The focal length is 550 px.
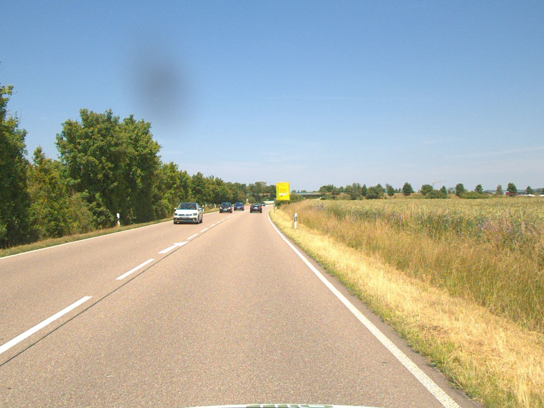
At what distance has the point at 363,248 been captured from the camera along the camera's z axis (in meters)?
19.2

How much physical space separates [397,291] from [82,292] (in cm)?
527

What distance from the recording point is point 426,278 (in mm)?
12430

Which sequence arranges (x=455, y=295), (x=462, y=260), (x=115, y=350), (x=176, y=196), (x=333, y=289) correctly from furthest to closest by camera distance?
(x=176, y=196)
(x=462, y=260)
(x=455, y=295)
(x=333, y=289)
(x=115, y=350)

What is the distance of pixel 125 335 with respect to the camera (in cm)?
634

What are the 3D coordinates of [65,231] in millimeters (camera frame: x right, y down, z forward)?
(-9640, 1224, 25418)

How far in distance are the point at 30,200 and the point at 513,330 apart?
65.8ft

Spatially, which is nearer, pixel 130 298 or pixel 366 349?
pixel 366 349

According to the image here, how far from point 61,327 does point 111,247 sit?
1186 cm

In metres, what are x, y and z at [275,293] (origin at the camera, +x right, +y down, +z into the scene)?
(0.06, 1.45, 9.36)

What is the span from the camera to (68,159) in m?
34.8

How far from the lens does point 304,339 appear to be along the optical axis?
623 centimetres

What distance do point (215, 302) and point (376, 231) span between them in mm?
11261

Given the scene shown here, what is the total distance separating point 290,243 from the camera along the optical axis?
2058 centimetres

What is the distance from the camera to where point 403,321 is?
23.1 feet

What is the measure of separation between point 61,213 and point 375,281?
18340 millimetres

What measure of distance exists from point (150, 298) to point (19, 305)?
6.28 feet

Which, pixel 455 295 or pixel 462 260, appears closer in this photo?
pixel 455 295

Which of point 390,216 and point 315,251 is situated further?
point 390,216

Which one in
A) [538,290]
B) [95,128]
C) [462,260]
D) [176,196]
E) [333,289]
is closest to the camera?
[538,290]

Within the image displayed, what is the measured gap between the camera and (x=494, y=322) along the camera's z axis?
7.79m

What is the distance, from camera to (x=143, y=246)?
737 inches

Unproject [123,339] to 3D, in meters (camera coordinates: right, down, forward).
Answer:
(-1.67, 1.45, 6.15)
